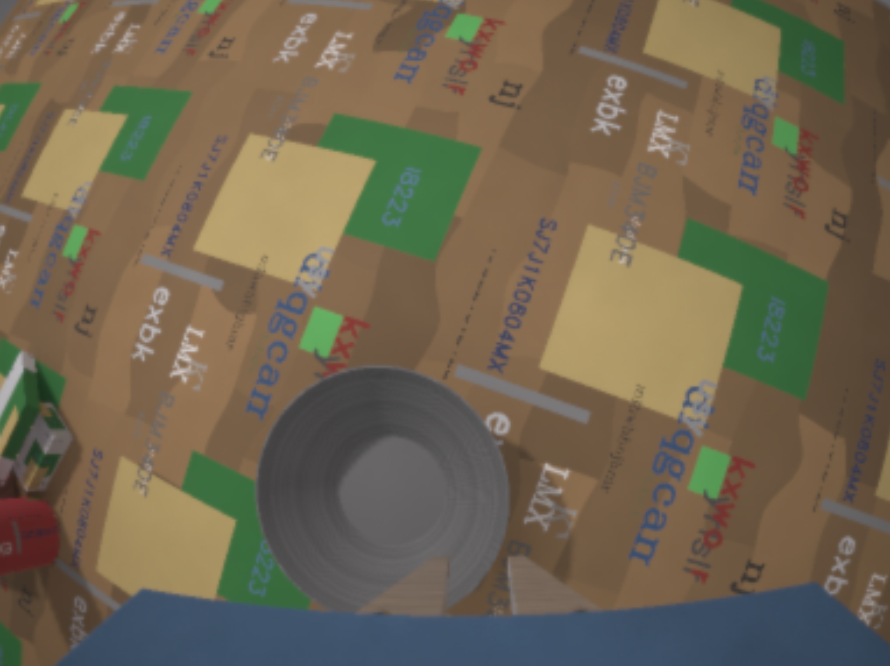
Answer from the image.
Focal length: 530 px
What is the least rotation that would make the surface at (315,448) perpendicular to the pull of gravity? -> 46 deg
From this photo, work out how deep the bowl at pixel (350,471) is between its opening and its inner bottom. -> 3.6 cm
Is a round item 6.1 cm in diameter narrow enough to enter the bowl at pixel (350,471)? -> yes
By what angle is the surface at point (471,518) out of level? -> 46 deg
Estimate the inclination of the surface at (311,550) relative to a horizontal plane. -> 47 deg
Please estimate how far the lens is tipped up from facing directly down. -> 13 deg
